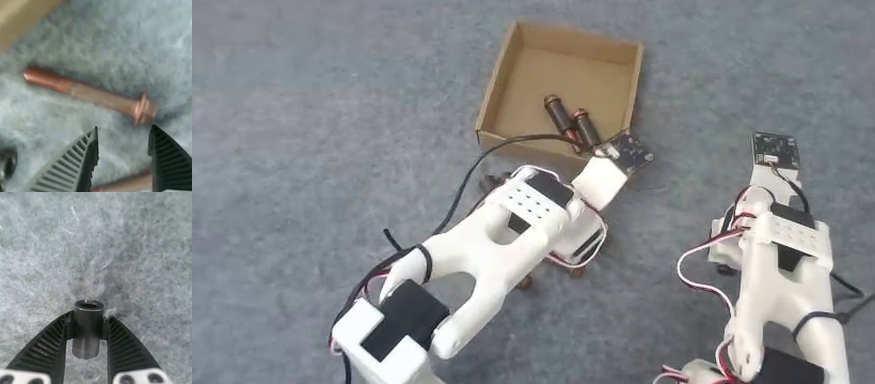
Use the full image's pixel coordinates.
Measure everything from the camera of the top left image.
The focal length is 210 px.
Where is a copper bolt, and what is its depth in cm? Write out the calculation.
Pixel: (89, 93)
Edge pixels: (30, 66), (155, 114)
Apparent size = sqrt((155 - 30)^2 + (114 - 66)^2) = 134 px
Actual size ≈ 8.2 cm
Distance from the camera = focal length * actual size / apparent size = 210 * 8.2 / 134 = 12.9 cm
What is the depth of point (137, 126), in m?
0.14
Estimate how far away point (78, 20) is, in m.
0.12
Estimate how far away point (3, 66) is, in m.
0.13
